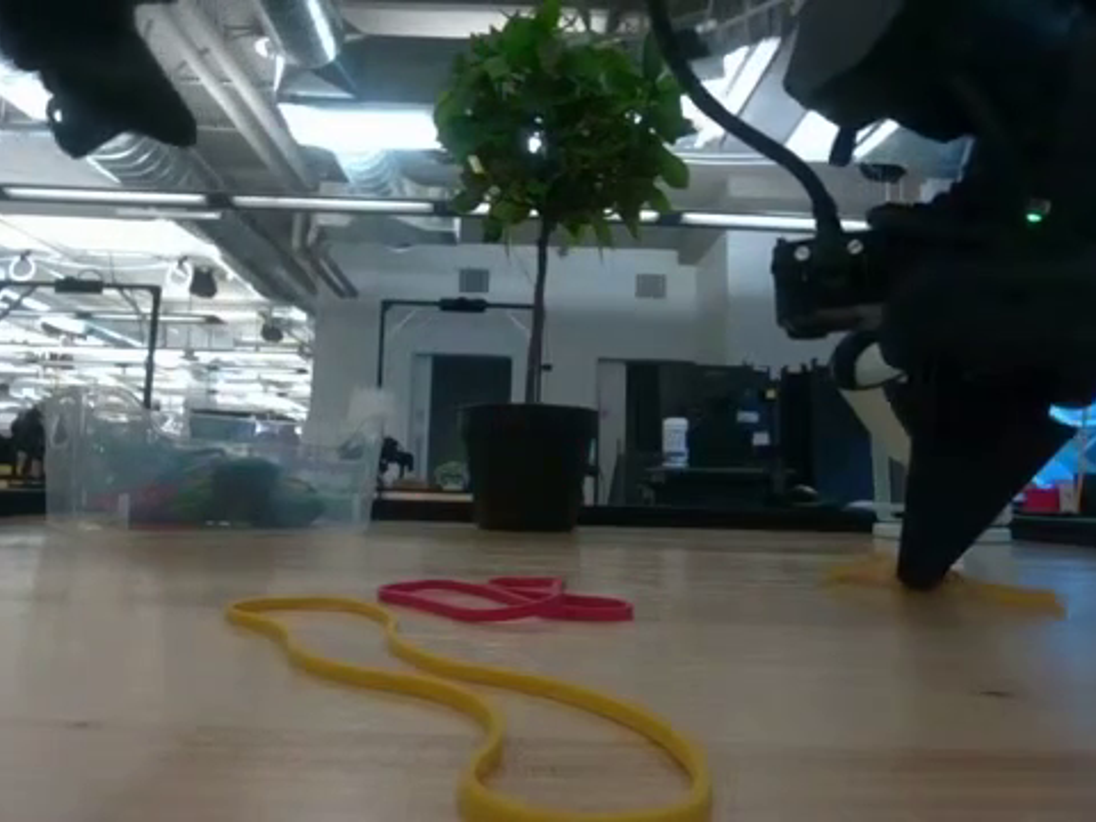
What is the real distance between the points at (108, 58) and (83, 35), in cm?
1.6
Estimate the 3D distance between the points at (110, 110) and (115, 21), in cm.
4.4
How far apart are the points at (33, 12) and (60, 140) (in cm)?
11.2
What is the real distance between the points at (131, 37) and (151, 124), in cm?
4.1
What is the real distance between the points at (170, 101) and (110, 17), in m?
0.048
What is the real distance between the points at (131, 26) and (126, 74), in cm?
2.5
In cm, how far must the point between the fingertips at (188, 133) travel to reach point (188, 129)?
0.6
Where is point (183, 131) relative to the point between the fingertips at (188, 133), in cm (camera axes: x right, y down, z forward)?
0.1, 0.2, -0.7
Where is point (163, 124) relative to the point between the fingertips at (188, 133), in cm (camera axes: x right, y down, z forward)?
-0.9, -0.2, -0.9
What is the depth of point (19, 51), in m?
0.395
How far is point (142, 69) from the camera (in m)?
0.381
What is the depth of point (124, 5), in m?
0.376
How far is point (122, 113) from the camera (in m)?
0.396
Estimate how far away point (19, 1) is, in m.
0.372
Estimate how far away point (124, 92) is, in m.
0.376
